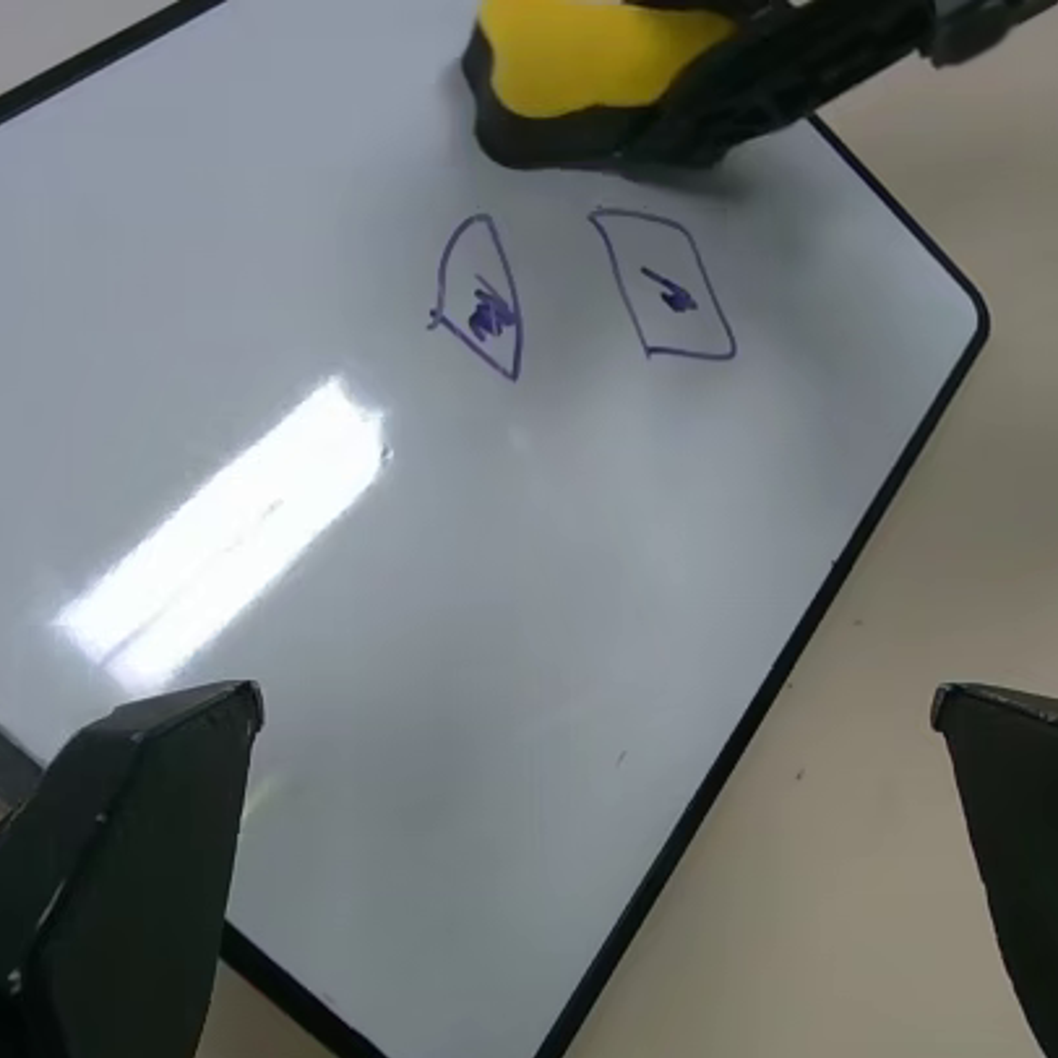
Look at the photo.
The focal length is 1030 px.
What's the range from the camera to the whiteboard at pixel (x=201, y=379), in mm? 193 millimetres
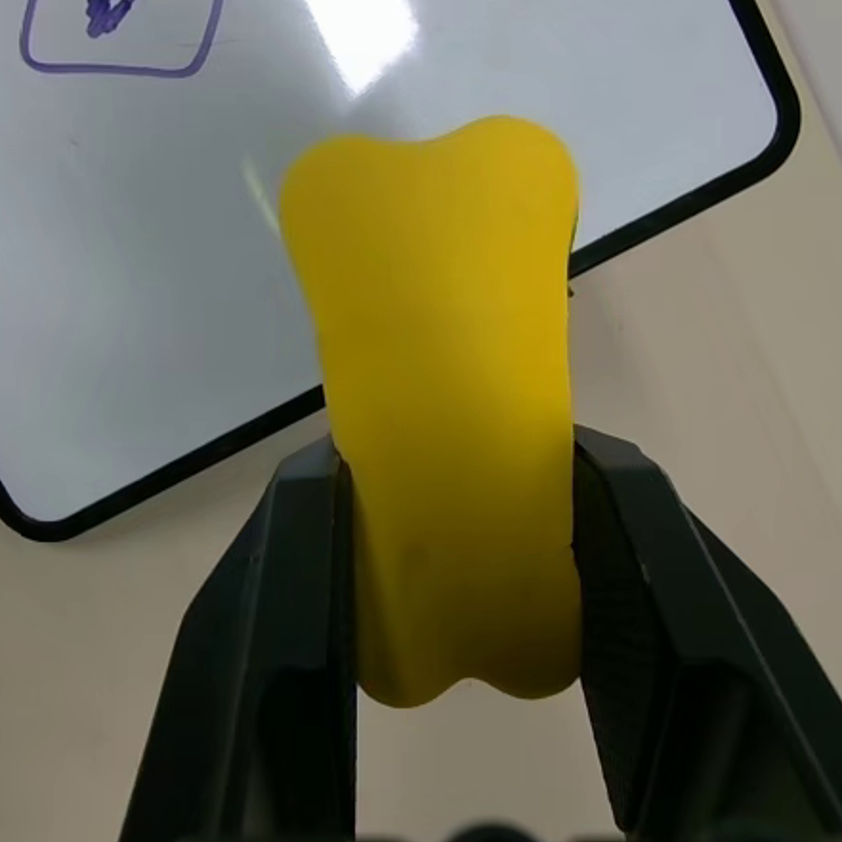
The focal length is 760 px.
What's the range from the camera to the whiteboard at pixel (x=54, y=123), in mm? 163 millimetres
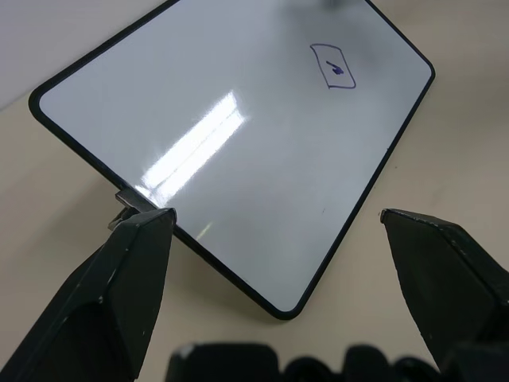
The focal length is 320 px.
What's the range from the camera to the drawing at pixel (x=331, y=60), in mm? 254 millimetres
